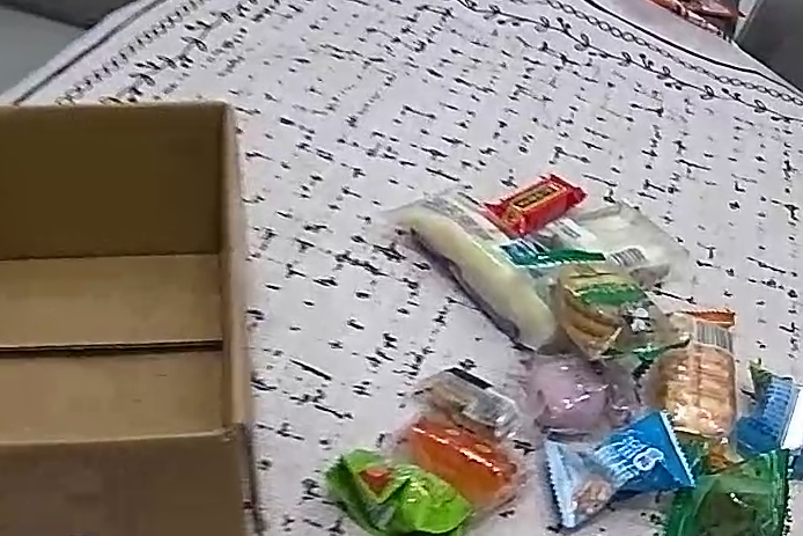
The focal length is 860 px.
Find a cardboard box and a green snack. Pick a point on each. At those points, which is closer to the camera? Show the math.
Cardboard box: at (35, 374), depth ≈ 38.4 cm
Green snack: at (395, 499), depth ≈ 34.3 cm
Depths: 34.3 < 38.4
Closer to the camera: green snack
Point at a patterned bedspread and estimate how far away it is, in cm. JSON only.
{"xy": [375, 81], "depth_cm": 59.6}
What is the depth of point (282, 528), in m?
0.352
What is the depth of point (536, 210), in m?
0.503
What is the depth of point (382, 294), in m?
0.457
